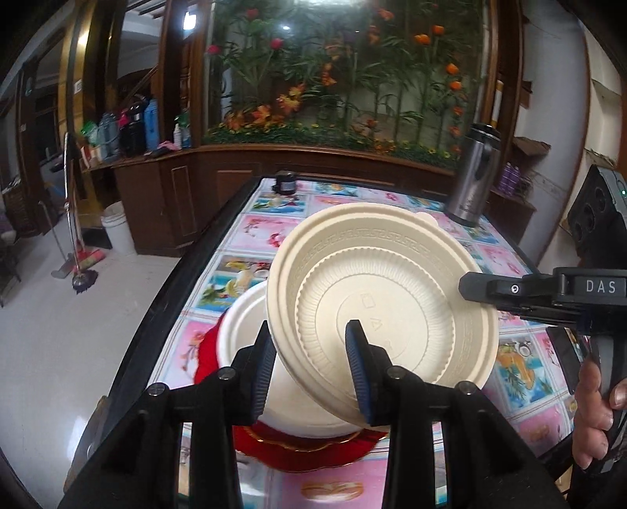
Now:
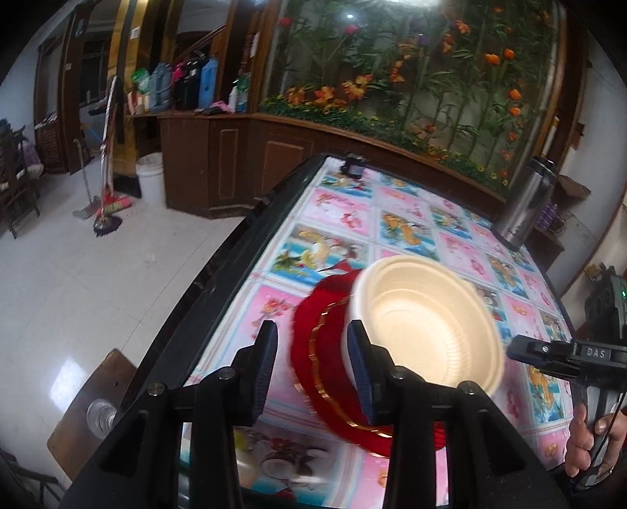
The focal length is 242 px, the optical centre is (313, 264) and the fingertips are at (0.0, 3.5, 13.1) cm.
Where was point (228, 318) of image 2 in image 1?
[163, 355]
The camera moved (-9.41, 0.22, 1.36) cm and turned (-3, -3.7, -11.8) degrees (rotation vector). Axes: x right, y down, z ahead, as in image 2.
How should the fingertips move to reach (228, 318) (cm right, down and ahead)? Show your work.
Match in image 1: (163, 355)
Lens distortion: too large to triangulate
Estimated depth ≈ 23.8 cm
Right of the camera ≈ -8.9 cm
Down from the camera ≈ 5.7 cm
Offset = (right, down, depth) - fingertips = (-8.9, 5.7, 23.8) - (0.0, 3.5, 13.1) = (-8.9, 2.2, 10.7) cm
Between the fingers? no
